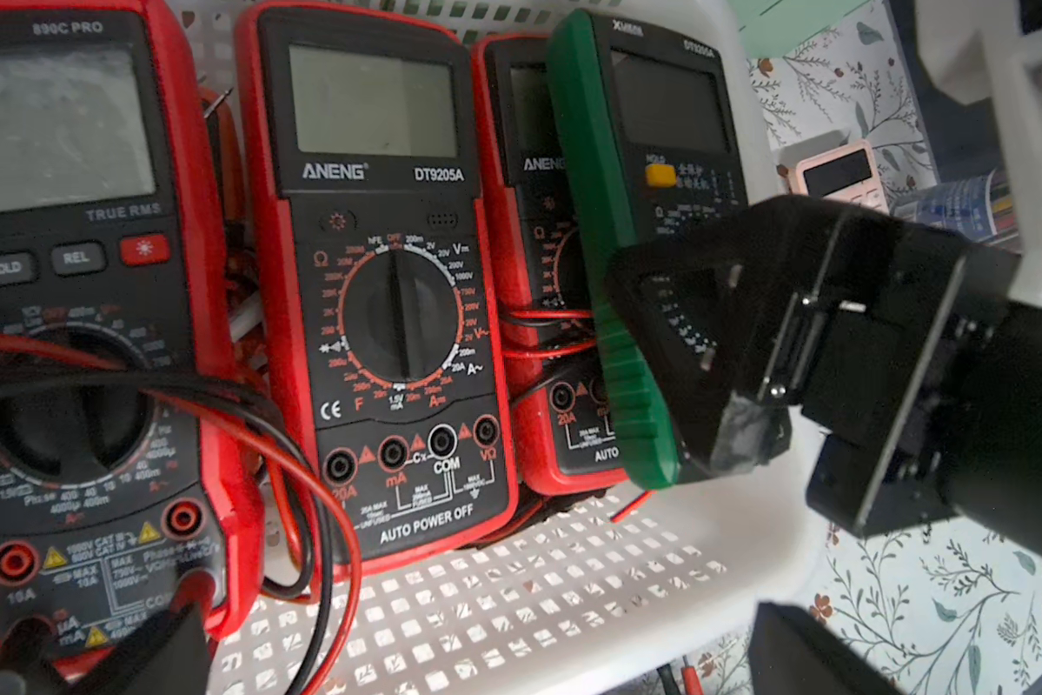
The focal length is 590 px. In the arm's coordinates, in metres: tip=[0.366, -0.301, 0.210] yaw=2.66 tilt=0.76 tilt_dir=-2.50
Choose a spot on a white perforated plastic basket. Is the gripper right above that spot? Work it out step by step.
White perforated plastic basket: pixel (491, 638)
Going straight down, the gripper lands at: (352, 540)
Gap right in the image ≈ 0.056 m
Gap up in the image ≈ -0.037 m
Image right, in the arm's axes = (cos(yaw), sin(yaw)) = (cos(2.66), sin(2.66)) = (-0.886, 0.463)
Image up, in the arm's axes = (-sin(yaw), cos(yaw)) = (-0.463, -0.886)
Move = gap right × image right + gap up × image up = 0.056 × (-0.886, 0.463) + (-0.037) × (-0.463, -0.886) = (-0.032, 0.059) m
New position = tip + move = (0.366, -0.301) + (-0.032, 0.059) = (0.334, -0.242) m
Distance to move = √((-0.032)² + 0.059²) = 0.067 m
Lined up (within 0.02 m)? 0.067 ≥ 0.02, so no
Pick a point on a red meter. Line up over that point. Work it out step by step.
Red meter: pixel (387, 380)
Going straight down, the gripper lands at: (352, 540)
Gap right in the image ≈ 0.013 m
Gap up in the image ≈ 0.047 m
Image right, in the arm's axes = (cos(yaw), sin(yaw)) = (cos(2.66), sin(2.66)) = (-0.886, 0.463)
Image up, in the arm's axes = (-sin(yaw), cos(yaw)) = (-0.463, -0.886)
Move = gap right × image right + gap up × image up = 0.013 × (-0.886, 0.463) + 0.047 × (-0.463, -0.886) = (-0.033, -0.036) m
New position = tip + move = (0.366, -0.301) + (-0.033, -0.036) = (0.333, -0.337) m
Distance to move = √((-0.033)² + (-0.036)²) = 0.049 m
Lined up to begin with (within 0.02 m)? 0.049 ≥ 0.02, so no
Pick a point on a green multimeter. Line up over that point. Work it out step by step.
Green multimeter: pixel (641, 104)
Going straight down, the gripper lands at: (352, 540)
Gap right in the image ≈ 0.107 m
Gap up in the image ≈ 0.152 m
Image right, in the arm's axes = (cos(yaw), sin(yaw)) = (cos(2.66), sin(2.66)) = (-0.886, 0.463)
Image up, in the arm's axes = (-sin(yaw), cos(yaw)) = (-0.463, -0.886)
Move = gap right × image right + gap up × image up = 0.107 × (-0.886, 0.463) + 0.152 × (-0.463, -0.886) = (-0.165, -0.085) m
New position = tip + move = (0.366, -0.301) + (-0.165, -0.085) = (0.201, -0.386) m
Distance to move = √((-0.165)² + (-0.085)²) = 0.186 m
Lined up to begin with (within 0.02 m)? 0.186 ≥ 0.02, so no
